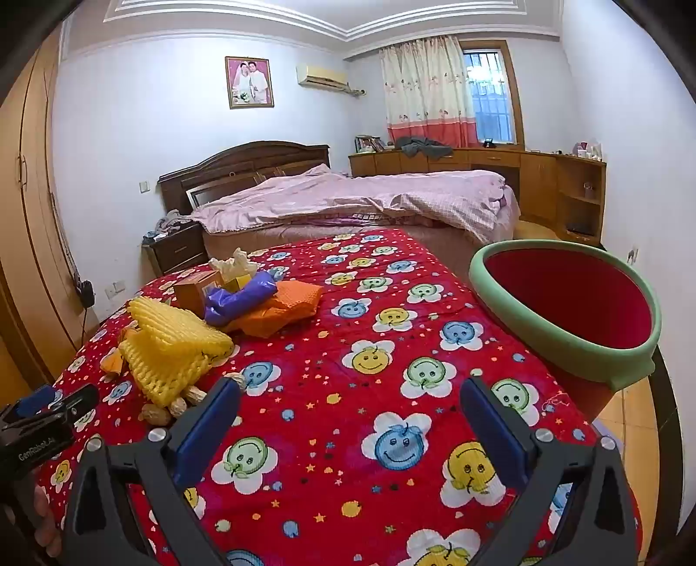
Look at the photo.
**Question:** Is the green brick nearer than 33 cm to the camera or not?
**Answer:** This photo doesn't show any green brick.

**Question:** Depth reading at the purple wrapper? Answer in centimeters.
**Answer:** 23.0 cm

**Question:** Tell me the distance from the viewpoint to the point at <449, 277>. Answer in centimeters.
**Answer:** 27.7 cm

